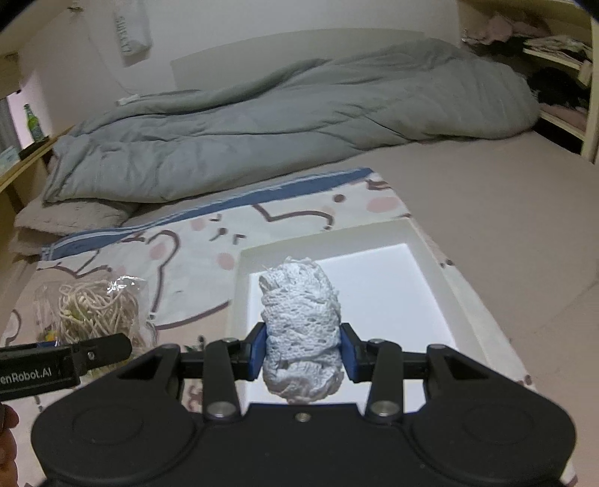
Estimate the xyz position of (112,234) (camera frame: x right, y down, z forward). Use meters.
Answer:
(-0.515, -0.069, 0.612)

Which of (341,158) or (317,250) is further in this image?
(341,158)

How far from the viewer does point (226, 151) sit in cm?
69.5

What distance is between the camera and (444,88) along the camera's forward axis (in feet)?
2.380

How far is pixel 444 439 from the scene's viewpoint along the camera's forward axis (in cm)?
4.2

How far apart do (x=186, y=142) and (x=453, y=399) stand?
33.69 inches

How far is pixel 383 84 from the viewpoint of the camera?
2.498 feet

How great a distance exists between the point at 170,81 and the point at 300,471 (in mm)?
1341

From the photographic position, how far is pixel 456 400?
0.178 ft

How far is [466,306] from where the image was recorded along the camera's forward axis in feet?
1.044

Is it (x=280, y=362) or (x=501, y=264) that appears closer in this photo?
(x=280, y=362)

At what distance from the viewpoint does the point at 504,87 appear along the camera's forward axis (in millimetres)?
690

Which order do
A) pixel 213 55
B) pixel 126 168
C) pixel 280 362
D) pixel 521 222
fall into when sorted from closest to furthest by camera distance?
pixel 280 362 → pixel 521 222 → pixel 126 168 → pixel 213 55

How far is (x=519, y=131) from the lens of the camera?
735 mm

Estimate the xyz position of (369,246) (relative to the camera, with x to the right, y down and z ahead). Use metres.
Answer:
(0.103, -0.022, 0.443)

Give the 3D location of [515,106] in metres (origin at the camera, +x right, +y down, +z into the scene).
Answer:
(0.775, -0.565, 0.692)

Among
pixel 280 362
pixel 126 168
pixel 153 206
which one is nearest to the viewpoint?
pixel 280 362

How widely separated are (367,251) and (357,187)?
0.637 ft

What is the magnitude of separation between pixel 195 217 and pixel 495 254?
0.600 meters

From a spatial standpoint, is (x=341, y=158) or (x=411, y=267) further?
(x=341, y=158)

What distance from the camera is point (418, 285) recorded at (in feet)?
1.245

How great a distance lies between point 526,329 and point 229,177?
28.68 inches
